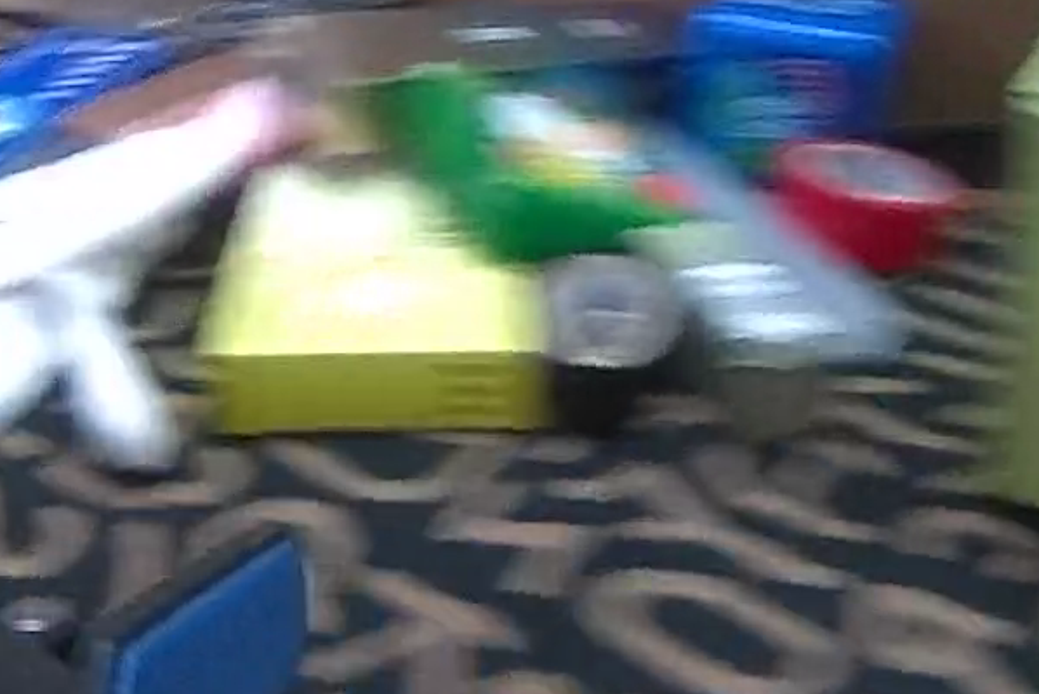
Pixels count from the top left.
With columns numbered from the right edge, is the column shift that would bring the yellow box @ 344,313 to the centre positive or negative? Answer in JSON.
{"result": "negative"}
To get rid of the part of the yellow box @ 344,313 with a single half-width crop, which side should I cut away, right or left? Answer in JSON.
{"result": "left"}
